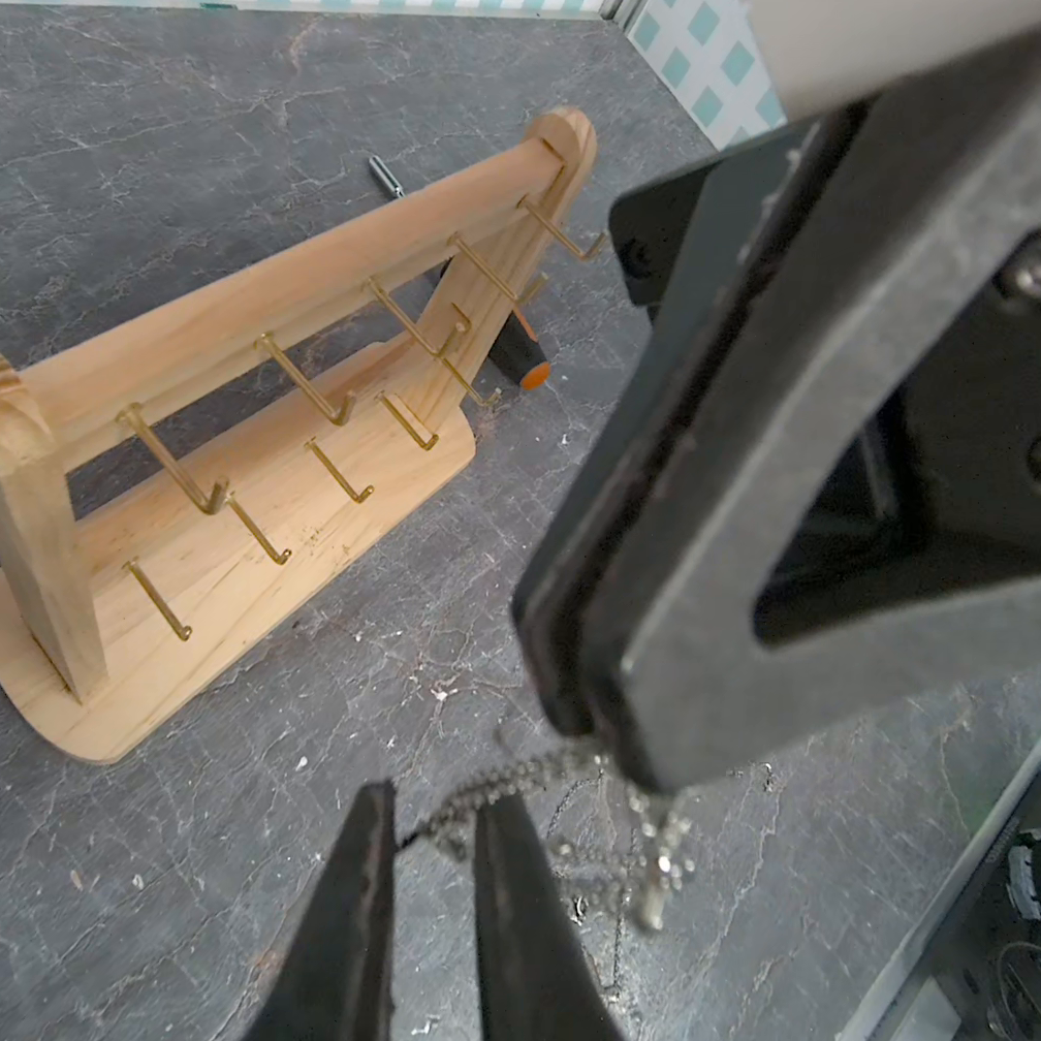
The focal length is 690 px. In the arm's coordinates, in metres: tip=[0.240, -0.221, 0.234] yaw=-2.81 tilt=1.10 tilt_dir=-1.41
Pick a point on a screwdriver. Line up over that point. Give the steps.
Screwdriver: pixel (517, 355)
Where the gripper would land: (434, 829)
Offset right in the image ≈ 0.121 m
Offset up in the image ≈ 0.270 m
Image right, in the arm's axes = (cos(yaw), sin(yaw)) = (cos(-2.81), sin(-2.81)) = (-0.946, -0.326)
Image up, in the arm's axes = (-sin(yaw), cos(yaw)) = (0.326, -0.946)
Move = offset right × image right + offset up × image up = 0.121 × (-0.946, -0.326) + 0.270 × (0.326, -0.946) = (-0.026, -0.295) m
New position = tip + move = (0.240, -0.221) + (-0.026, -0.295) = (0.214, -0.516) m
Distance to move = √((-0.026)² + (-0.295)²) = 0.296 m
Lined up to begin with (within 0.02 m)? 0.296 ≥ 0.02, so no
